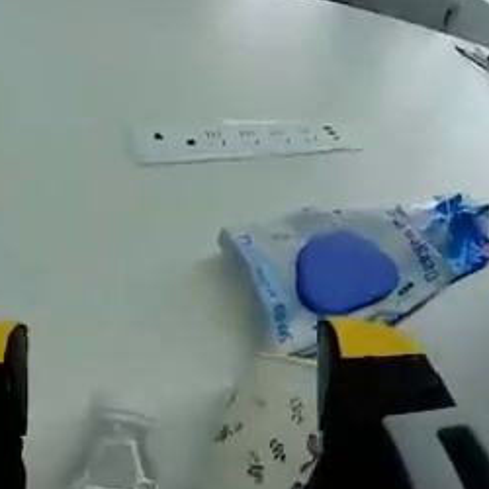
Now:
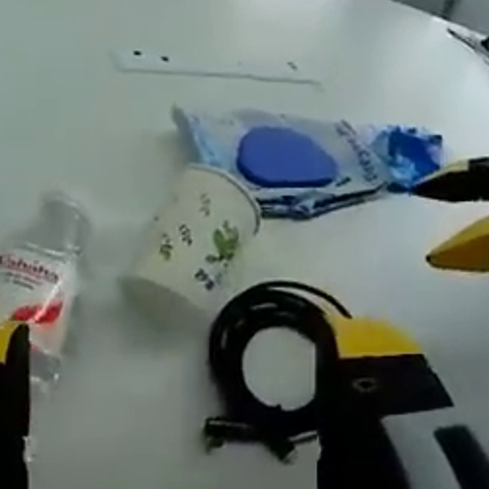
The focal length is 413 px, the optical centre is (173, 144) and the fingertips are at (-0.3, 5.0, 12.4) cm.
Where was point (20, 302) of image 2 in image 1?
out of view
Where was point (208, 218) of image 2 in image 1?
[300, 425]
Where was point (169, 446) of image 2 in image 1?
out of view
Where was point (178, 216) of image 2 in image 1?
[266, 428]
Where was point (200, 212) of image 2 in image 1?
[291, 420]
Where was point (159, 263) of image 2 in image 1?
[249, 485]
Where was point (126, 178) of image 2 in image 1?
[173, 332]
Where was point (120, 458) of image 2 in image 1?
out of view
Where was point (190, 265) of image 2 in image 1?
[285, 481]
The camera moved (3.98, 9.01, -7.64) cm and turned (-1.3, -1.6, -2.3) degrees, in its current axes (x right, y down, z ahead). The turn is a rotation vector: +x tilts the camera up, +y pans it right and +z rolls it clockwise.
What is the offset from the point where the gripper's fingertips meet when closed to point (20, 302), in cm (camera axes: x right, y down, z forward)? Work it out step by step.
In image 1: out of view, so can't triangulate
Depth ≈ 17.5 cm
Right of the camera ≈ -7.2 cm
Down from the camera ≈ 7.4 cm
From the fingertips = (right, down, depth) - fingertips = (-7.2, 7.4, 17.5) - (-0.3, 5.0, 12.4) = (-6.9, 2.4, 5.1) cm
Between the fingers? no
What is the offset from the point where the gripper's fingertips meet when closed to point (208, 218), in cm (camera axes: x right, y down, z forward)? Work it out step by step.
In image 1: (300, 425)
Lens distortion: too large to triangulate
Depth ≈ 23.5 cm
Right of the camera = (x - centre x) * depth / focal length = (208 - 173) * 23.5 / 413 = 2.0 cm
Down from the camera = (y - centre y) * depth / focal length = (218 - 144) * 23.5 / 413 = 4.2 cm
From the fingertips = (right, down, depth) - fingertips = (2.0, 4.2, 23.5) - (-0.3, 5.0, 12.4) = (2.3, -0.8, 11.1) cm
Between the fingers? no
